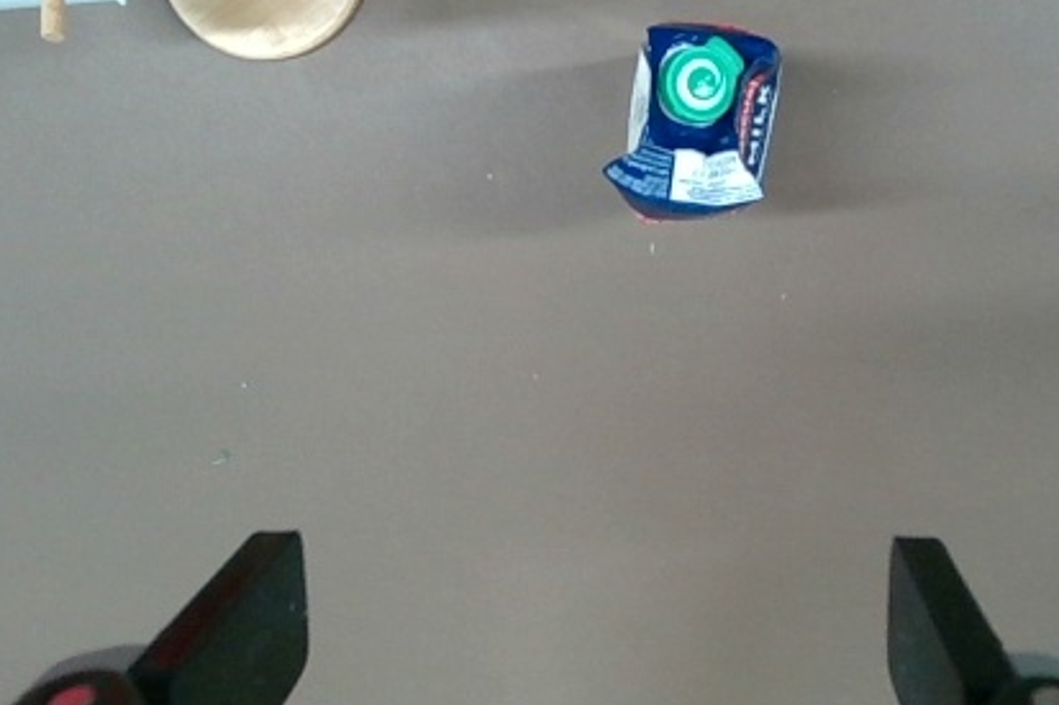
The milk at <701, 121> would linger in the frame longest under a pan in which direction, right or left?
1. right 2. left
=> 1
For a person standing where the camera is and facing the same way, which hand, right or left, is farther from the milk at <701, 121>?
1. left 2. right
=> 1
